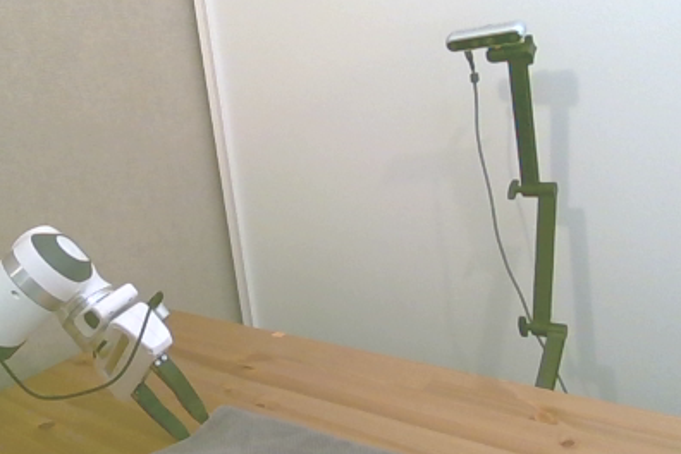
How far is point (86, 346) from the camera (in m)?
0.909
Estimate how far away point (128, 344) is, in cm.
88.4
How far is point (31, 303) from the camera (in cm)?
82.9
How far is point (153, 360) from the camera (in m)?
0.873
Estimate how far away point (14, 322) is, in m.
0.830
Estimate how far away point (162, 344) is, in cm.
85.6
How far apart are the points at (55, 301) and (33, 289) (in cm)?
3.4
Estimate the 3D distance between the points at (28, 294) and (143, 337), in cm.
14.8
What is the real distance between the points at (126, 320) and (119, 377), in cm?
13.6
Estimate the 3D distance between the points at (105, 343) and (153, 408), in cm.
12.0
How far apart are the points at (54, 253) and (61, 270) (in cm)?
2.3
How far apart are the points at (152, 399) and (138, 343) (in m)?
0.133
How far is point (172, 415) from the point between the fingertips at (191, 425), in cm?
5.0
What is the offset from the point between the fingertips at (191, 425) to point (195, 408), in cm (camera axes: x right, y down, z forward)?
0.9, -3.3, -3.8
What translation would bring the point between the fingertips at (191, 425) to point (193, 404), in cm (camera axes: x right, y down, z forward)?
0.7, -3.7, -3.7
